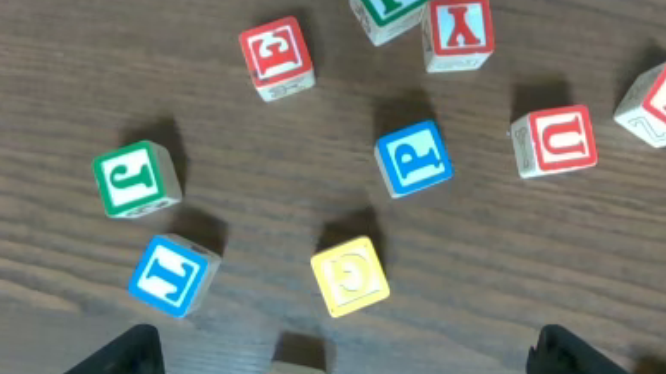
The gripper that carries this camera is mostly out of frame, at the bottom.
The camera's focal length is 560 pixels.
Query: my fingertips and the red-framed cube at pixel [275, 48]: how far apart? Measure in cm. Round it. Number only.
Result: 20
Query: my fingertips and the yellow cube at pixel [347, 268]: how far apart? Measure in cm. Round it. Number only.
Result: 17
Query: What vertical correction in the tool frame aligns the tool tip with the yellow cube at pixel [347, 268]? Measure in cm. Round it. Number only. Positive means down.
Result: 9
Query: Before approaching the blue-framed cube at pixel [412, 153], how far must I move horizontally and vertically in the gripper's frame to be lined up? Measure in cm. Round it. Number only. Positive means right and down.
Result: 3, 4
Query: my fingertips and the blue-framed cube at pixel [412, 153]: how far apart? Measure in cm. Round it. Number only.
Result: 18
